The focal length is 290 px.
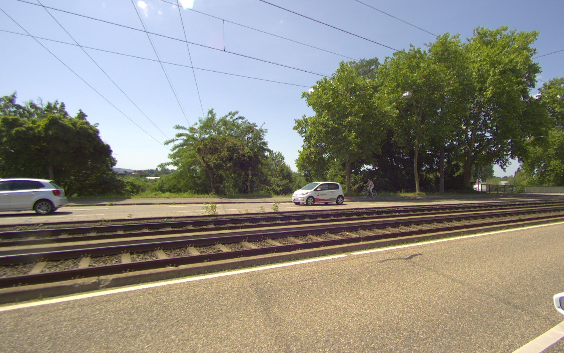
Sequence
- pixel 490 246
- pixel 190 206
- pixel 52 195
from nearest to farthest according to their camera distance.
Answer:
pixel 490 246 → pixel 52 195 → pixel 190 206

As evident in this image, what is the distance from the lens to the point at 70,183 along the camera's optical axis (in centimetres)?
1253

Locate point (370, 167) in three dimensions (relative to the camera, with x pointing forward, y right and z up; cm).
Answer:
(4098, 1243, 114)

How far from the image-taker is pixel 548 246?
661 cm

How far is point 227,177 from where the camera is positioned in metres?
38.1

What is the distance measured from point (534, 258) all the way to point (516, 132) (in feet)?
123

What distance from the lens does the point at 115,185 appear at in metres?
26.3

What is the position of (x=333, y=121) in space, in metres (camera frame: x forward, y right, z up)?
(25.18, 4.42, 4.55)

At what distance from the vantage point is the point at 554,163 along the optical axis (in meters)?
55.4

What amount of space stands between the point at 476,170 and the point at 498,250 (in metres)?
44.3

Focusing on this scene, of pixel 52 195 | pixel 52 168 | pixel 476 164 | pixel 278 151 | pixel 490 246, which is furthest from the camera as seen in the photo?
pixel 278 151

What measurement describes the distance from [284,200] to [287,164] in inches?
1730

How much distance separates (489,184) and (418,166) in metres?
11.8

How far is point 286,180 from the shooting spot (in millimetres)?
58890

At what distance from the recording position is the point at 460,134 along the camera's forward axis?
38.0 meters

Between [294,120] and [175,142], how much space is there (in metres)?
18.2

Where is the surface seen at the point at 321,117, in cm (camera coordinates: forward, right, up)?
(2422, 329, 469)

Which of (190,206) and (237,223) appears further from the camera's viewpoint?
(190,206)

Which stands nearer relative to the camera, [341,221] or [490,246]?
[490,246]

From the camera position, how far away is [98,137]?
20181 millimetres

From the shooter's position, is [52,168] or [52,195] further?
[52,168]

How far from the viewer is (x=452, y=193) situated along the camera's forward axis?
3204 cm

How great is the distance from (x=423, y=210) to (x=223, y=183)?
91.7ft
